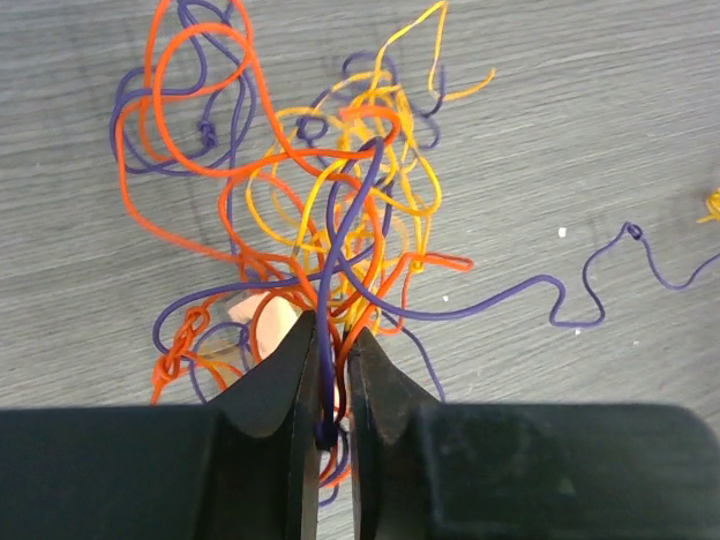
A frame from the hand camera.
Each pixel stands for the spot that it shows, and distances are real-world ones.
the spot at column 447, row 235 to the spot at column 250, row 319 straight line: 0.108 meters
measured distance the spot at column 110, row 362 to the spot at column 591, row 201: 0.264 meters
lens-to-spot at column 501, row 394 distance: 0.287 meters
